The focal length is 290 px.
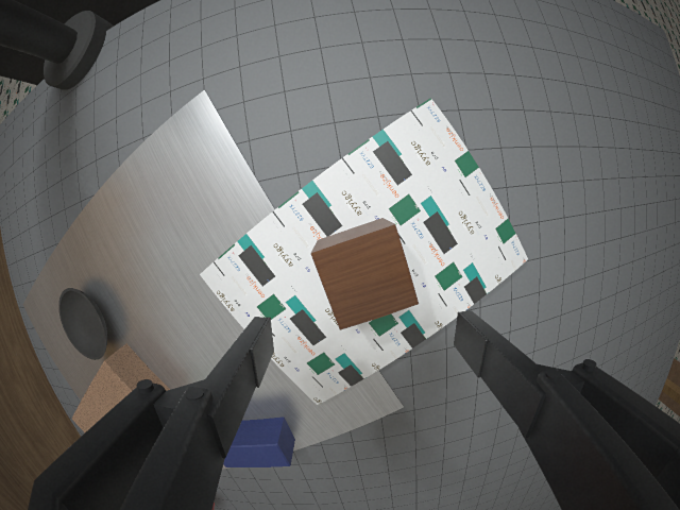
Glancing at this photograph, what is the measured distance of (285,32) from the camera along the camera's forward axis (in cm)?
17.5

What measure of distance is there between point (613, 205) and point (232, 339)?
0.385 m

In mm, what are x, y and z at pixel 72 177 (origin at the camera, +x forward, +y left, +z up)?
(195, 266, 77)

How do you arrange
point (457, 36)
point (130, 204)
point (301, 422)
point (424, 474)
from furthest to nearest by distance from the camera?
point (424, 474) > point (301, 422) > point (130, 204) > point (457, 36)

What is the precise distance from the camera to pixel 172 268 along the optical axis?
210 millimetres

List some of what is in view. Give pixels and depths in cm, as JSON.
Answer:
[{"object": "box", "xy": [112, 386], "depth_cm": 19.4}, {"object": "book", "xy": [353, 193], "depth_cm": 18.9}, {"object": "block", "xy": [364, 273], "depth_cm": 15.2}, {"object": "bowl", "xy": [83, 323], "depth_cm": 21.9}]

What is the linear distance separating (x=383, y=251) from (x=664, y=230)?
0.397 metres

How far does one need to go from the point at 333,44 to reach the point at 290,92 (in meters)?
0.051

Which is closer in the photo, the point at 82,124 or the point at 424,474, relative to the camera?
the point at 82,124

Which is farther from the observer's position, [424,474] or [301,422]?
[424,474]

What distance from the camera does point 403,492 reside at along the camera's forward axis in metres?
0.269

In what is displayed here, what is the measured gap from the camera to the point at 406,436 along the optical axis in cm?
24.6

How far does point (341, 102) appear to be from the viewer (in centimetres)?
18.8

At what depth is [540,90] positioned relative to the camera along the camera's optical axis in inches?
7.10

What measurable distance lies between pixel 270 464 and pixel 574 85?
447mm

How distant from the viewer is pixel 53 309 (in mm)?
222

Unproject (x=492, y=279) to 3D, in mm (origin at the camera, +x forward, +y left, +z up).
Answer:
(200, -116, -19)

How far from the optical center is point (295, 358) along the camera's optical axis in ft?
0.700
